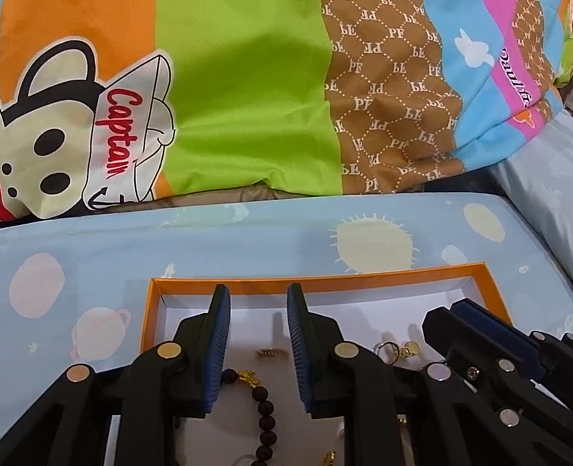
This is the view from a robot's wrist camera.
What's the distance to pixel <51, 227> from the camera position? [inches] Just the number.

7.4

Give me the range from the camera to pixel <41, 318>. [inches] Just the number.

5.6

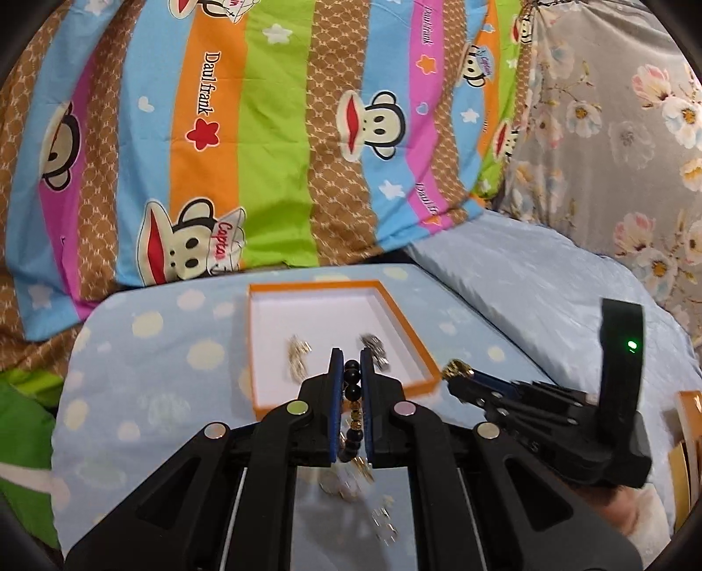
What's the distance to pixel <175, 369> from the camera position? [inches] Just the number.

10.3

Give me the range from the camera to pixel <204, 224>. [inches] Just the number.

16.8

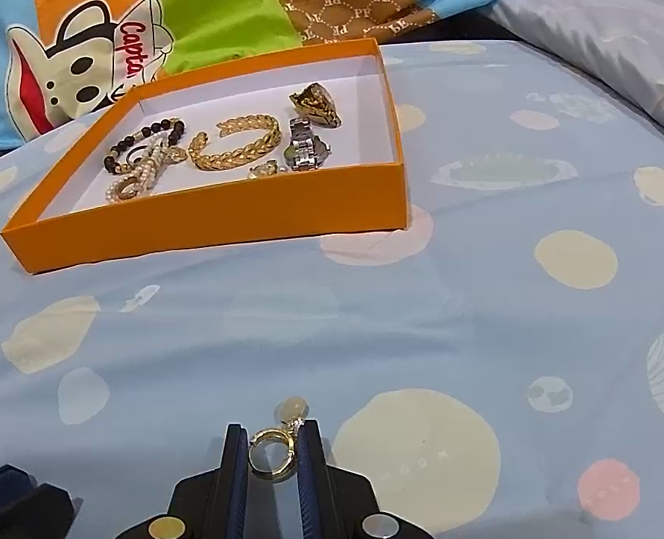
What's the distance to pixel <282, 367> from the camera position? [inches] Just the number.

6.0

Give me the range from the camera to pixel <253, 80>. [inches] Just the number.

13.9

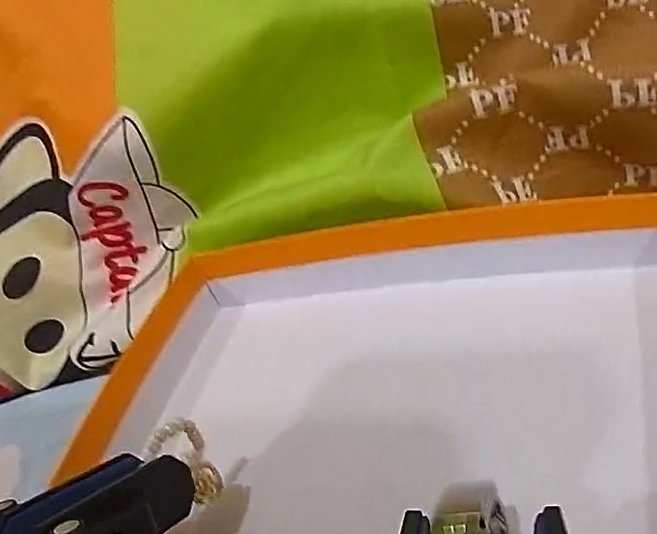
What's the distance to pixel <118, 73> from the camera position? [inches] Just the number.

10.7

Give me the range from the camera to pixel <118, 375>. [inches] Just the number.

8.9

